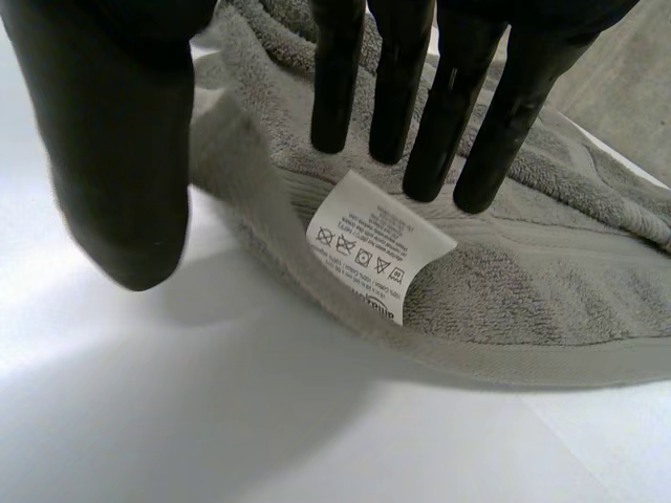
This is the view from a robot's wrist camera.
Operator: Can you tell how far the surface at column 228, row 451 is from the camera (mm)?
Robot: 137 mm
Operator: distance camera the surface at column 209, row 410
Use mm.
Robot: 142 mm
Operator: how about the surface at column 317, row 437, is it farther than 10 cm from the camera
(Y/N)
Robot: Y
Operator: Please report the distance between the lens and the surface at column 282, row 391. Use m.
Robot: 0.153 m
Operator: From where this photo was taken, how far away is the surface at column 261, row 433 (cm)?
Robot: 14.3 cm
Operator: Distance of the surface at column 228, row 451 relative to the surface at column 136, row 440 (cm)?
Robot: 2.9 cm
